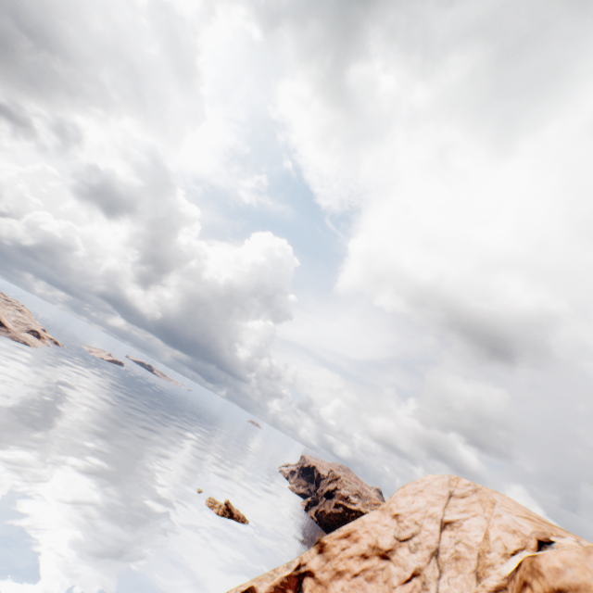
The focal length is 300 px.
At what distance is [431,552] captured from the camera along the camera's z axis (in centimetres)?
3375

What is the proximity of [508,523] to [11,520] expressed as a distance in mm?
52200

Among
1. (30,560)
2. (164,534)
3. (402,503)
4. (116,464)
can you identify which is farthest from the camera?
(116,464)

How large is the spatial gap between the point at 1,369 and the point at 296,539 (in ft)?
280

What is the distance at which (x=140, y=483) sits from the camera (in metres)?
57.0

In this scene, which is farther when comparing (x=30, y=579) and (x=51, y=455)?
(x=51, y=455)

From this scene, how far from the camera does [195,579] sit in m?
39.6

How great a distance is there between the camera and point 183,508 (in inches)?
2232

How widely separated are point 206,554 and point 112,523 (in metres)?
15.1

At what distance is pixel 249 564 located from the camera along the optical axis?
50.1 meters

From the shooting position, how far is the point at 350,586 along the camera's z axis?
117 feet

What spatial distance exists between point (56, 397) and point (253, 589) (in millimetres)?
70348

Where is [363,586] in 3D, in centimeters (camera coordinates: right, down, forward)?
(791, 3420, 3491)

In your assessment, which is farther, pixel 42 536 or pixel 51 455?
pixel 51 455

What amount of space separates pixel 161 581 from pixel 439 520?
34816 mm

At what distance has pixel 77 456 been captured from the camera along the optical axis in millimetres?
53938

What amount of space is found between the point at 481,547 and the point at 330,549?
2126cm

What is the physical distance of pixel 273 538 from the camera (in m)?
65.2

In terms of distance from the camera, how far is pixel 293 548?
216 ft

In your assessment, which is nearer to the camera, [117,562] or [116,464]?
[117,562]

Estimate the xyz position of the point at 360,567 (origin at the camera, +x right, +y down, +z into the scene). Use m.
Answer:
(8.10, 34.08, 37.28)

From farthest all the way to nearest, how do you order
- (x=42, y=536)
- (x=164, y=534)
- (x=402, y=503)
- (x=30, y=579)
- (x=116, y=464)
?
(x=116, y=464) > (x=164, y=534) > (x=402, y=503) > (x=42, y=536) > (x=30, y=579)

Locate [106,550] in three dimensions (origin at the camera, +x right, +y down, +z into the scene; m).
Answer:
(-23.18, 30.96, 36.09)
